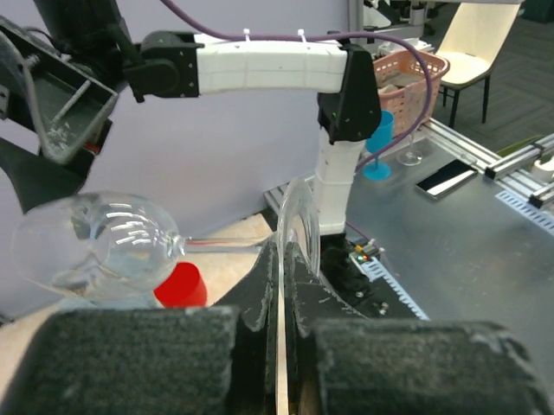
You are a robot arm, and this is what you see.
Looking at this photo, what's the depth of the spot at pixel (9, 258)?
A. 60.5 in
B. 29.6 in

B.

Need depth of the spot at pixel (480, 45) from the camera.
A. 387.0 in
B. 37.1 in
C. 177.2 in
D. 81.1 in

D.

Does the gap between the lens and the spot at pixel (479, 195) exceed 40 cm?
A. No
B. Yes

B.

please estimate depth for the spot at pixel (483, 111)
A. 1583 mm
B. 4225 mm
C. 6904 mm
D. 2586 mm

D.

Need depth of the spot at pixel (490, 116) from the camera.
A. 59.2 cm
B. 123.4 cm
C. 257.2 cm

C.

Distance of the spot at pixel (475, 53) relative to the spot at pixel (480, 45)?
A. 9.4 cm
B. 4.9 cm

B.

